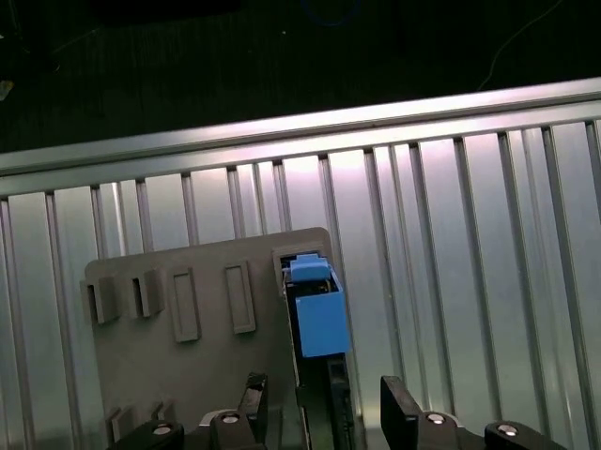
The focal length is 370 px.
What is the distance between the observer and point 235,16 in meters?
1.129

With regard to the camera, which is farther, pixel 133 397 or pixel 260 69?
pixel 260 69

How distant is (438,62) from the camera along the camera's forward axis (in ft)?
3.697

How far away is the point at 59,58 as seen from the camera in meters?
1.107

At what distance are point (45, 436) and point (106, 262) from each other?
0.156 m

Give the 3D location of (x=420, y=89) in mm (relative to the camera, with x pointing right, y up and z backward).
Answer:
(361, 425, -1118)

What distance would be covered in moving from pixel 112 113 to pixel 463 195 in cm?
110.3

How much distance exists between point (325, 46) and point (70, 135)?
0.815 m

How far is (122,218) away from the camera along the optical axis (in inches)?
12.45

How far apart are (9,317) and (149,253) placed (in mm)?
132

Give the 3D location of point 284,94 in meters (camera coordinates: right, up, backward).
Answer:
(-0.051, 0.406, -1.111)

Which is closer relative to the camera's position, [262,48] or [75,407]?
[75,407]

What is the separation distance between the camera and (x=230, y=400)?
307mm

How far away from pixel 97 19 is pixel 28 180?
1068mm

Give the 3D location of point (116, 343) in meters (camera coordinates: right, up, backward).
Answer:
(-0.153, -0.095, -0.306)

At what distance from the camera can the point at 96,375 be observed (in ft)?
1.020

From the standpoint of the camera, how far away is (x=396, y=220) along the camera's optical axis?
32.1 cm

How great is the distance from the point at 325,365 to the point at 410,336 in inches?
7.04

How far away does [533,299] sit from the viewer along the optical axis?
32.1cm

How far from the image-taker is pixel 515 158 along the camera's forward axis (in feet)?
1.063
